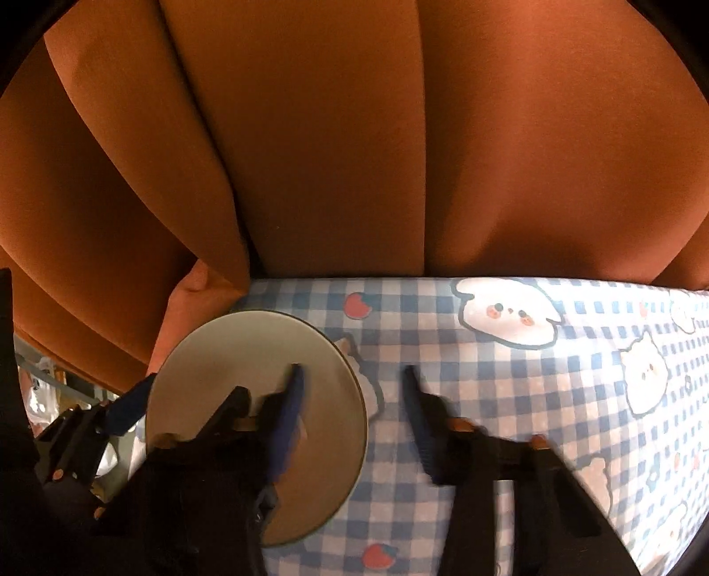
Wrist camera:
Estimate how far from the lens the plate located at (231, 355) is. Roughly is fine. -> 13cm
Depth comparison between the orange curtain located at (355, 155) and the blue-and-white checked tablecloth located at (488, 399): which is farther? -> The blue-and-white checked tablecloth
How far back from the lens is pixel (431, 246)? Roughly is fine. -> 19cm
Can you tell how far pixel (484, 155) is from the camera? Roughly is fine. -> 12cm
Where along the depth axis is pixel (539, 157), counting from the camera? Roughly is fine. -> 11cm
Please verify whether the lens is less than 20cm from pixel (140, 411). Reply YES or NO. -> YES
